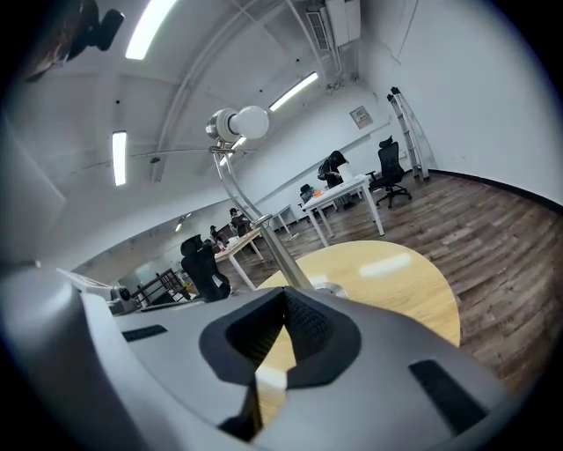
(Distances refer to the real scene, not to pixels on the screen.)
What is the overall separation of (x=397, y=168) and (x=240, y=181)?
5.32m

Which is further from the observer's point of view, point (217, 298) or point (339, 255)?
point (217, 298)

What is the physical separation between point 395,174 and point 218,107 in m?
3.84

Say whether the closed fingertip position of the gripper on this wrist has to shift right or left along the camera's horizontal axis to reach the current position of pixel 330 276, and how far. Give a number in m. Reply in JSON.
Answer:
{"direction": "right", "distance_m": 0.155}

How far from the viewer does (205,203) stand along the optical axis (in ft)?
14.10

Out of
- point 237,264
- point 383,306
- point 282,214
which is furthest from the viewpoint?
point 282,214

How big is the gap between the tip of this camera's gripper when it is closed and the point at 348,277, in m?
0.31

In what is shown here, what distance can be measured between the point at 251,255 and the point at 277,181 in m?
2.74

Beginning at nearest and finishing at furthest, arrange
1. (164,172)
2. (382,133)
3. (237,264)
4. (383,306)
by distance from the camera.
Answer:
1. (383,306)
2. (237,264)
3. (382,133)
4. (164,172)

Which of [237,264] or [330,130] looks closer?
[237,264]

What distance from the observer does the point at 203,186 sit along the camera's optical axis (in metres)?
4.41

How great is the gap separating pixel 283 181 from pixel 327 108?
2760 millimetres

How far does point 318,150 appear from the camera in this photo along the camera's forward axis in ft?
12.19

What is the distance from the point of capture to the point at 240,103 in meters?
2.44

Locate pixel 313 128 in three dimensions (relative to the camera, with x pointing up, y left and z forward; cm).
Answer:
(285.5, -95.9, 348.3)

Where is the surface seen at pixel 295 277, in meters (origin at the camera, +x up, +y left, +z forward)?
(-0.104, -0.024, 0.233)

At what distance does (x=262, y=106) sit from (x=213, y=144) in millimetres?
1795

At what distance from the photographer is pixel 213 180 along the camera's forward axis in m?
4.82

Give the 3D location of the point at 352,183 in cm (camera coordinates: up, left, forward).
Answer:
(44.1, -81.0, 139.1)

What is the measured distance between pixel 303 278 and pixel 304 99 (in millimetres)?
4549

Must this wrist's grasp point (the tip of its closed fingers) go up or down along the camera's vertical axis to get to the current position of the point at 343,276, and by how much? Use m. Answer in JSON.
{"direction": "down", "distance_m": 0.103}

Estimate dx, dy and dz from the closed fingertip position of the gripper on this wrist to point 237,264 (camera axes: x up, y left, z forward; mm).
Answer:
(-569, 647, 1707)

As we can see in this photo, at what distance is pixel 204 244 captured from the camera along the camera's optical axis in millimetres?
1507

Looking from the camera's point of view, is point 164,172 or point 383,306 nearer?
point 383,306

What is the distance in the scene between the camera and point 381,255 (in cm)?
31.9

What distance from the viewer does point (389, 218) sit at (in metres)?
1.67

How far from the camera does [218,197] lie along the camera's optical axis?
4819 millimetres
